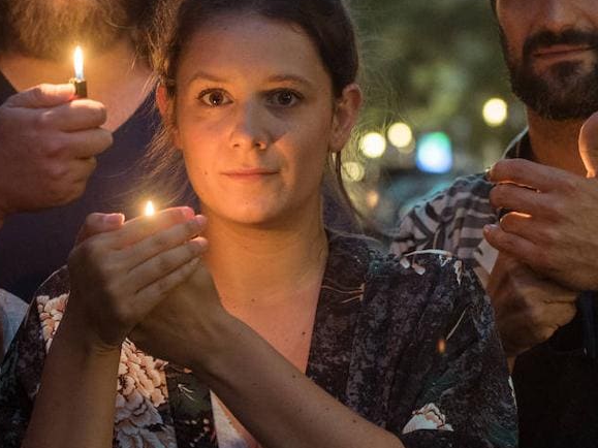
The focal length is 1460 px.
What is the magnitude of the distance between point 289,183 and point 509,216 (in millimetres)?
523

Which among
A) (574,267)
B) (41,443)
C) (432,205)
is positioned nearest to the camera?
(41,443)

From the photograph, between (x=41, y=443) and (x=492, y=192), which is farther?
(x=492, y=192)

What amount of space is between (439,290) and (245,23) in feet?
2.21

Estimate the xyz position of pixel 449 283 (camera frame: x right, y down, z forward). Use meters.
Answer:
(0.30, 0.12, 2.94)

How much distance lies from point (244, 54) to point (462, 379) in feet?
2.56

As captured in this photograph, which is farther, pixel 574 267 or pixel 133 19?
pixel 133 19

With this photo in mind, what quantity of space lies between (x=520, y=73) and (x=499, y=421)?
1080 mm

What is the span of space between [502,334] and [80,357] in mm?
1012

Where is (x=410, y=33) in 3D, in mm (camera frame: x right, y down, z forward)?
(2351, -4017, 30689)

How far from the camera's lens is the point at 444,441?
2.73 m

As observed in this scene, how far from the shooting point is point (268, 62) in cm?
295

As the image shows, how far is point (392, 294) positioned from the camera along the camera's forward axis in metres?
2.95

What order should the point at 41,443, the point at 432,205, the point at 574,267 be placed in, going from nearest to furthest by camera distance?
the point at 41,443 → the point at 574,267 → the point at 432,205

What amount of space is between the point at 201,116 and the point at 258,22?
24cm

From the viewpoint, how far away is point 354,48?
3196 millimetres

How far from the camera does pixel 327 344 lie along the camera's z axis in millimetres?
2908

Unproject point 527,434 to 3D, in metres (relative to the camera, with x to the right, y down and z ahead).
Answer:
(0.53, 0.49, 3.44)

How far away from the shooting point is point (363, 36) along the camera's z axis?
3.77 metres

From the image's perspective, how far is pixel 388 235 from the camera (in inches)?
163

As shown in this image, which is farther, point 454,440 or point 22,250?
point 22,250

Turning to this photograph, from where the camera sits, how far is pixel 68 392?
102 inches

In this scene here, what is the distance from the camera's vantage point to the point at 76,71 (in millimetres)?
2962
